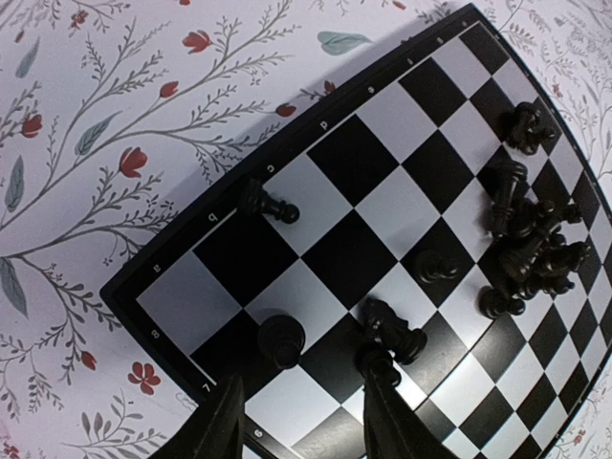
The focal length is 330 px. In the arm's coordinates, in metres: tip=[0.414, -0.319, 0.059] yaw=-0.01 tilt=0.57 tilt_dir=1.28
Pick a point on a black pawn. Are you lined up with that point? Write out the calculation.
Black pawn: pixel (281, 338)
Going straight down, the gripper lands at: (292, 364)
Gap right in the picture ≈ -0.003 m
Gap up in the picture ≈ 0.010 m
Picture right, in the arm's axes = (cos(yaw), sin(yaw)) = (cos(-0.01), sin(-0.01)) = (1.000, -0.010)
Picture up, in the arm's axes = (-sin(yaw), cos(yaw)) = (0.010, 1.000)
Move = gap right · picture right + gap up · picture up = -0.003 · (1.000, -0.010) + 0.010 · (0.010, 1.000) = (-0.003, 0.010) m
Target = tip + move = (0.414, -0.319) + (-0.003, 0.010) = (0.411, -0.309) m
Length of the move = √((-0.003)² + 0.010²) = 0.010 m
Lined up (within 0.02 m)? 0.010 < 0.02, so yes
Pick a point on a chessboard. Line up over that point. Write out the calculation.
Chessboard: pixel (385, 171)
Going straight down, the gripper lands at: (292, 364)
Gap right in the picture ≈ 0.044 m
Gap up in the picture ≈ 0.081 m
Picture right, in the arm's axes = (cos(yaw), sin(yaw)) = (cos(-0.01), sin(-0.01)) = (1.000, -0.010)
Picture up, in the arm's axes = (-sin(yaw), cos(yaw)) = (0.010, 1.000)
Move = gap right · picture right + gap up · picture up = 0.044 · (1.000, -0.010) + 0.081 · (0.010, 1.000) = (0.045, 0.081) m
Target = tip + move = (0.414, -0.319) + (0.045, 0.081) = (0.459, -0.238) m
Length of the move = √(0.045² + 0.081²) = 0.093 m
Lined up to begin with (within 0.02 m)? 0.093 ≥ 0.02, so no
